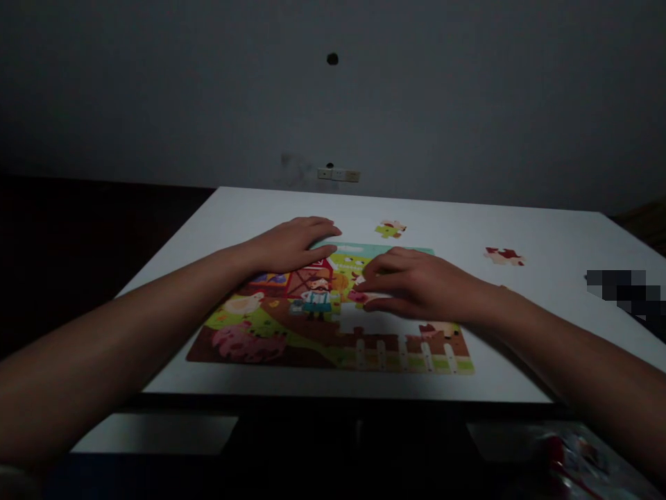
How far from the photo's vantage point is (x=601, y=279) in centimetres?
31.7

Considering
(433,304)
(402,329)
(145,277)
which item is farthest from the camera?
(145,277)

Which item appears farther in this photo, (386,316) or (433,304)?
(386,316)

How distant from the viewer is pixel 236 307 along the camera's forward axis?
281 millimetres

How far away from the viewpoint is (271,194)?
1.481 ft

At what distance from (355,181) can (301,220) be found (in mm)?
1069

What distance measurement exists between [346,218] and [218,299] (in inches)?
10.68

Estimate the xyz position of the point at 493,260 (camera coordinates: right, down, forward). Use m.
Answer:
(0.275, 0.024, 0.351)

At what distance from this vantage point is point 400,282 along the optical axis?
23.9cm

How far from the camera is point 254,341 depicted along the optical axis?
0.822ft

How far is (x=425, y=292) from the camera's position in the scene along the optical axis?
22.4 centimetres

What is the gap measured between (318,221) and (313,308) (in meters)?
0.177

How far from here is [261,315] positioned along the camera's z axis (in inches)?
10.74

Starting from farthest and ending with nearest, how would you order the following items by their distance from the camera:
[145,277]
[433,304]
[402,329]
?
[145,277] → [402,329] → [433,304]

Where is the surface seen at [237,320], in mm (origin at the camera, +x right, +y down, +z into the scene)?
(-114, 112, 268)

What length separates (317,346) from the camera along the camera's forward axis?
248 millimetres

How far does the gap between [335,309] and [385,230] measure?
0.209m

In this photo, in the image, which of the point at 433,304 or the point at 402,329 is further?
the point at 402,329

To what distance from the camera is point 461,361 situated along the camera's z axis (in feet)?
0.779

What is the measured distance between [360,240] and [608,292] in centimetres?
39.9

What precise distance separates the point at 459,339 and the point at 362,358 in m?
0.124

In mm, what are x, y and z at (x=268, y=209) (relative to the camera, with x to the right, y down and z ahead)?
(-119, -102, 407)

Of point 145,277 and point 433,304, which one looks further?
point 145,277
